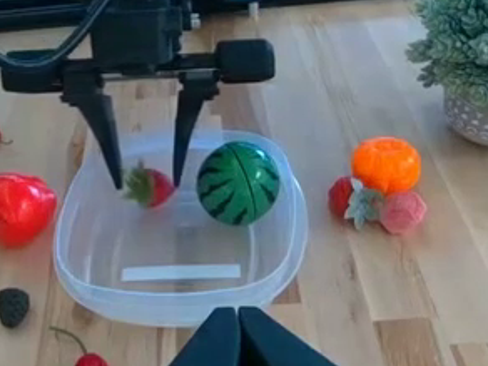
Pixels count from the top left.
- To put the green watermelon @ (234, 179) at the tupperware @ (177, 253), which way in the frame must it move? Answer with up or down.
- down
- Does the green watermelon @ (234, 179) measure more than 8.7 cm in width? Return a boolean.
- false
